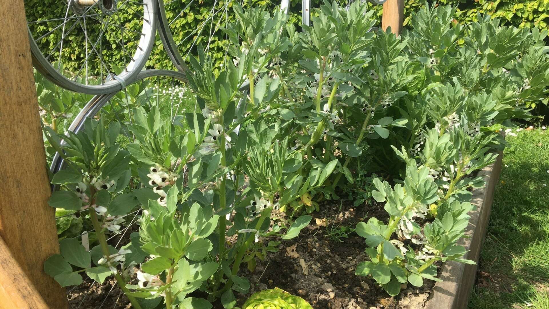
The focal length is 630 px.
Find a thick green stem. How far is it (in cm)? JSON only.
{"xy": [222, 195], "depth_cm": 143.6}
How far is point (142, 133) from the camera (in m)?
1.25
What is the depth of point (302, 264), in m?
1.79
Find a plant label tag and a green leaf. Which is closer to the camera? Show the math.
Plant label tag: at (85, 242), depth ≈ 147.0 cm
Green leaf: at (65, 200), depth ≈ 127.7 cm
Depths: 127.7 < 147.0
Closer: green leaf
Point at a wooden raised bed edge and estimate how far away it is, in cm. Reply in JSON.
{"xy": [474, 243], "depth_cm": 196.2}
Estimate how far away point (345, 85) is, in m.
1.91
